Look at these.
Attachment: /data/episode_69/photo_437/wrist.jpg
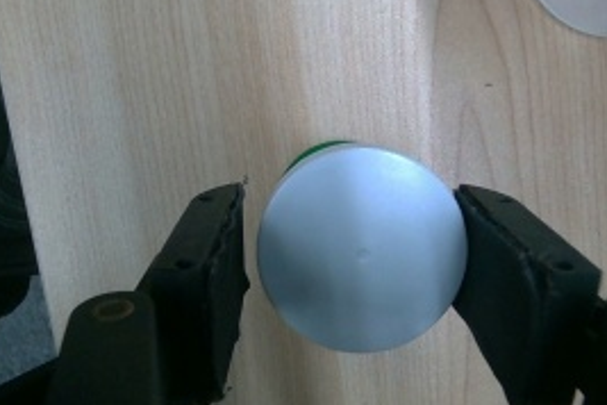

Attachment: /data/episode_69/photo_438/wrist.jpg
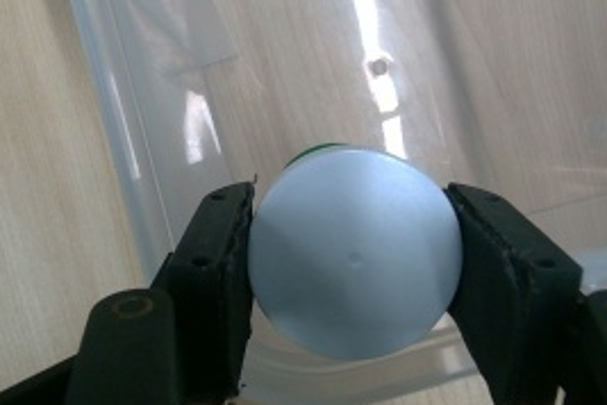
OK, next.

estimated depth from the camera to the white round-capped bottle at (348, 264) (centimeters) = 8.7
